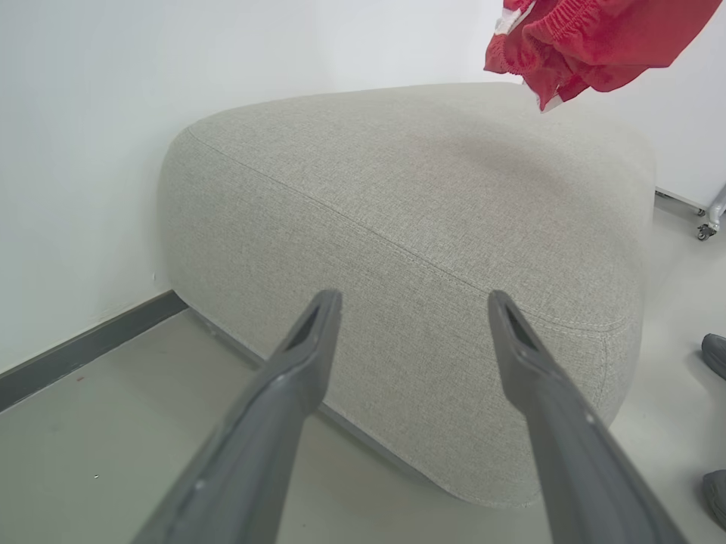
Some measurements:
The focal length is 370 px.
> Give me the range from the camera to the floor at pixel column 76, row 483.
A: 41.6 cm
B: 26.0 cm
A
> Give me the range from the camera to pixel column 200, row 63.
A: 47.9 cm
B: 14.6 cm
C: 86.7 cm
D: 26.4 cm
A
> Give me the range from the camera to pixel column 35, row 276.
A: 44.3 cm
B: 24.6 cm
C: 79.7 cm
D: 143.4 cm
A
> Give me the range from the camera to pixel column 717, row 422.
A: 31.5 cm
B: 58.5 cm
B
